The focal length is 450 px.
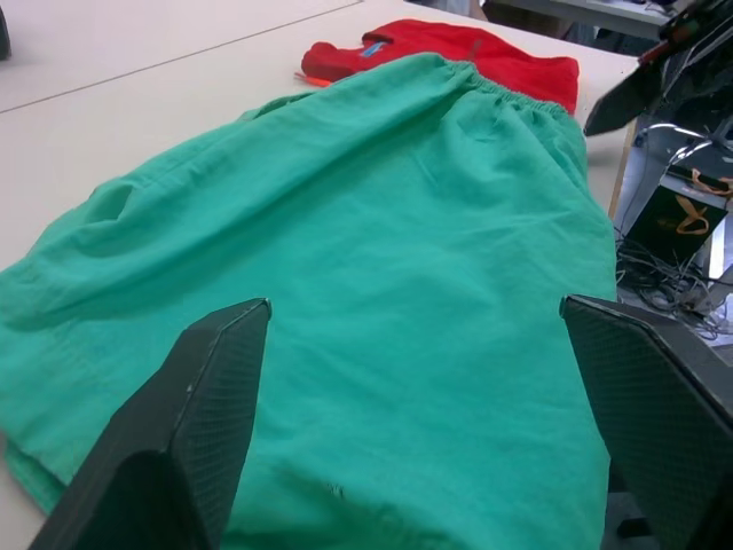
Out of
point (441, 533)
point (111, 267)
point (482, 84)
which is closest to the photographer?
point (441, 533)

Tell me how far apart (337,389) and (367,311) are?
0.042 metres

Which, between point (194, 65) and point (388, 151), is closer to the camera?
point (388, 151)

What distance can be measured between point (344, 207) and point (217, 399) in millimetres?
187

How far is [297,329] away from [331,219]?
7.7 centimetres

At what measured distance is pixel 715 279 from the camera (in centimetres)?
113.0

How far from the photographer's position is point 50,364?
0.160 metres

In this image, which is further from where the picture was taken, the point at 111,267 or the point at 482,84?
the point at 482,84

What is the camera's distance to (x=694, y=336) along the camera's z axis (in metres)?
0.069

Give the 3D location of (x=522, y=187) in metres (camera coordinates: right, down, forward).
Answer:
(0.093, -0.050, 0.263)

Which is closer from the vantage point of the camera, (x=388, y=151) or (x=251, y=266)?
(x=251, y=266)

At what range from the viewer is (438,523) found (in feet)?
0.411

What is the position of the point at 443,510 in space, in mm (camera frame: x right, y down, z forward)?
(23, 69, 131)

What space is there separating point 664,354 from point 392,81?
0.281 m

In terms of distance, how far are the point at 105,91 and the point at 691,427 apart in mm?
413

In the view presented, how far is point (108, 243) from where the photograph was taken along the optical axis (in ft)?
0.617

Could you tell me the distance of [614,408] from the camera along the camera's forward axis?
0.082 metres

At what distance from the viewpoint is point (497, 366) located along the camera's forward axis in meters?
0.171

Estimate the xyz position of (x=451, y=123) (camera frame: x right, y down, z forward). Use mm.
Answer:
(61, -104, 311)

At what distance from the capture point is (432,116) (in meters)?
0.317

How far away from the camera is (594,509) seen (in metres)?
0.130

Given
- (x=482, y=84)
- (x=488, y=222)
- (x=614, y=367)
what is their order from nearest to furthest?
(x=614, y=367) → (x=488, y=222) → (x=482, y=84)

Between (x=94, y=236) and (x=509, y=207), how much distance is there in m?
0.207
